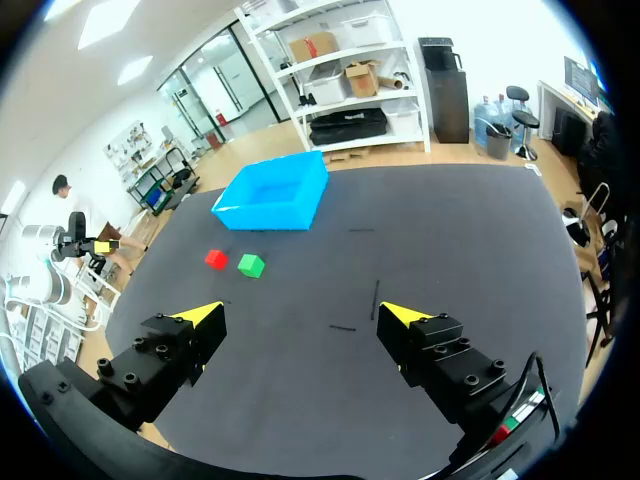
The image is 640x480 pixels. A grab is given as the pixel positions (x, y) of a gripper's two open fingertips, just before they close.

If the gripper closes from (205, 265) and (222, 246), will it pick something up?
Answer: No

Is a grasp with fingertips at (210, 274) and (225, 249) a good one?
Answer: Yes

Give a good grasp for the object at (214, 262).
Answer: [[210, 271], [227, 251]]

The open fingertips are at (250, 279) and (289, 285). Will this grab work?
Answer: No

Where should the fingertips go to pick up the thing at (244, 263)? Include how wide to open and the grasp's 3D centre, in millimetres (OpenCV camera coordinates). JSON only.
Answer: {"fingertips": [[251, 280], [262, 258]], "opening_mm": 47, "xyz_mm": [-90, 64, 362]}

